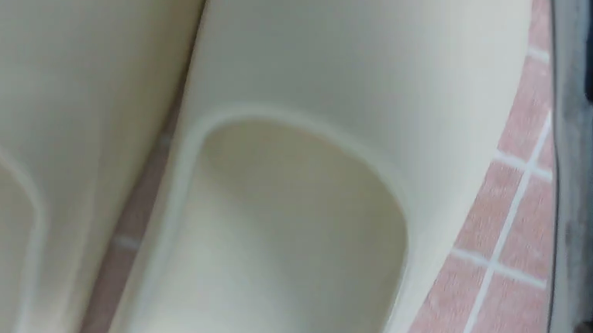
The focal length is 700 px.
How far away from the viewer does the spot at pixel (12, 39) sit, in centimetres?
The camera is 20.1 cm from the spot at pixel (12, 39).
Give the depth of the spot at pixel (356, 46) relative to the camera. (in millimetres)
It's 195 mm away.
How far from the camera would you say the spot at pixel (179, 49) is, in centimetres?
Maybe 23.6 cm.
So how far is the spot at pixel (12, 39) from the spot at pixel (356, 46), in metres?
They're about 0.095 m apart.
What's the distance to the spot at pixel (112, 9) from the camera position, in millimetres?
It's roughly 210 mm from the lens.
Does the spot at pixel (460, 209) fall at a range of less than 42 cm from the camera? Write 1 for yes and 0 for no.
1
